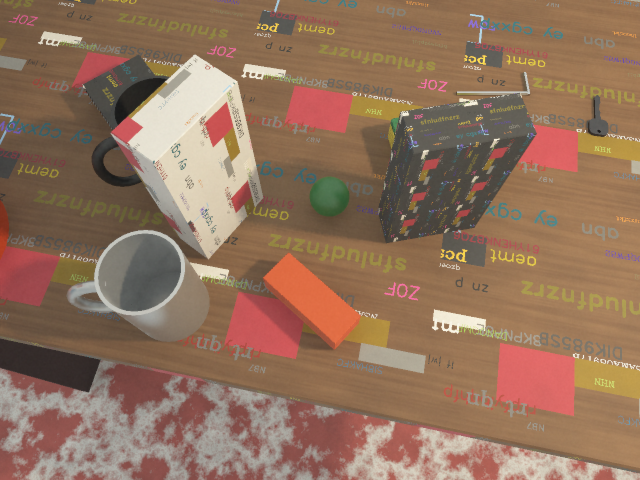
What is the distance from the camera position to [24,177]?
1.809ft

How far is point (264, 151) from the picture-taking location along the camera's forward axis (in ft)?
1.85

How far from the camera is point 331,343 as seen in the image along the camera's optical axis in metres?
0.47

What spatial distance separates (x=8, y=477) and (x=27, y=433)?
0.339 feet

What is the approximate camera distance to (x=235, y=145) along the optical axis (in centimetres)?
42.6

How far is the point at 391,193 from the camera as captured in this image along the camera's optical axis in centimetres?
45.7

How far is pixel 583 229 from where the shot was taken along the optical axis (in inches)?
20.75

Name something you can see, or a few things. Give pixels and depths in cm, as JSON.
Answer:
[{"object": "ball", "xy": [329, 196], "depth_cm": 50.0}, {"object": "hex key", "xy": [499, 92], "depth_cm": 58.8}]

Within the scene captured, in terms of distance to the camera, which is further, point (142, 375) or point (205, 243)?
point (142, 375)

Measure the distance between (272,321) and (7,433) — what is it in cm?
117.5

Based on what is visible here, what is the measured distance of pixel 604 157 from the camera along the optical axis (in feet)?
1.83

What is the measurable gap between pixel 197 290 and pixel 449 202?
232mm

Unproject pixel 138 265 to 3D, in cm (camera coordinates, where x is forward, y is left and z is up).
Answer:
(46.6, 16.2, -2.3)

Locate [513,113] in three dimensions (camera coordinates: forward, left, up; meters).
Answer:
(0.380, -0.141, 0.092)

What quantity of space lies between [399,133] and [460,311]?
0.19 m

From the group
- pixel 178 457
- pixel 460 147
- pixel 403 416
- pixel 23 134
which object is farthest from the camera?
pixel 178 457

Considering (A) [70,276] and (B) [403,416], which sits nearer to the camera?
(B) [403,416]

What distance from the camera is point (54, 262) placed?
515 millimetres
